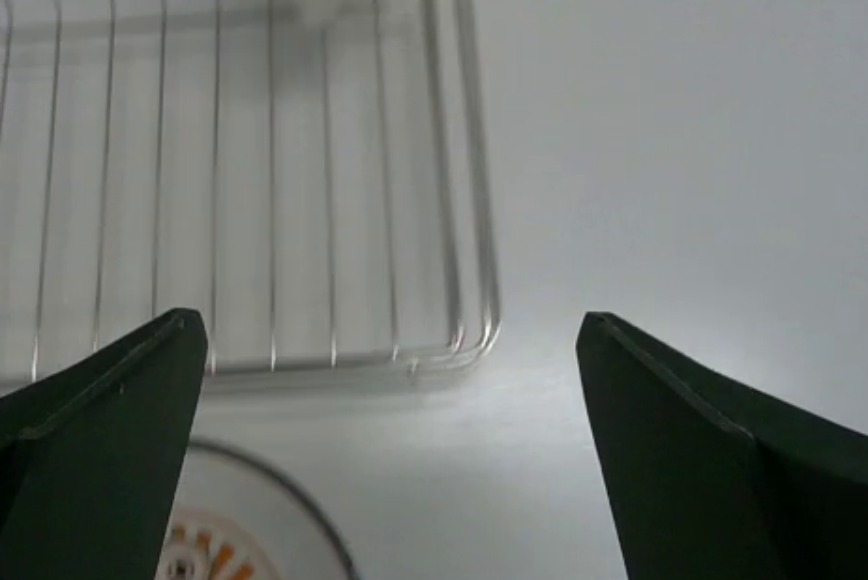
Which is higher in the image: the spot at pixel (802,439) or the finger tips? The finger tips
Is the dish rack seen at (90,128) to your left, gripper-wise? Yes
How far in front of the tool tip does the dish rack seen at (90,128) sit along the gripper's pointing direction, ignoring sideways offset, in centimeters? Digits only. 24.4
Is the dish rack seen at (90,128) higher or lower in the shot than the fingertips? Higher
